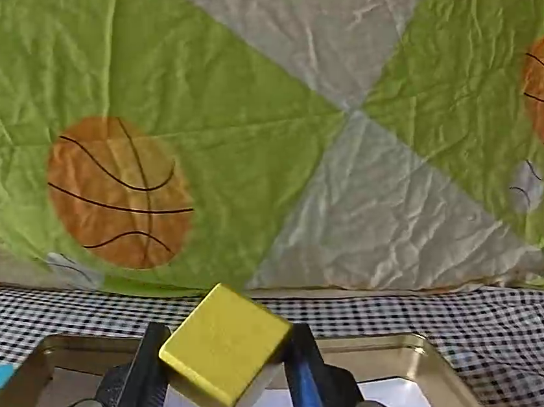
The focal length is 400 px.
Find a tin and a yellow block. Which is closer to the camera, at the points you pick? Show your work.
Tin: pixel (410, 361), depth: about 27.1 cm
Yellow block: pixel (225, 351), depth: about 9.8 cm
Compare the depths: 9.8 < 27.1
Answer: yellow block
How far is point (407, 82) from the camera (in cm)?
37.2
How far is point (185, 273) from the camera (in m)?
0.422
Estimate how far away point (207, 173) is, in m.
0.393
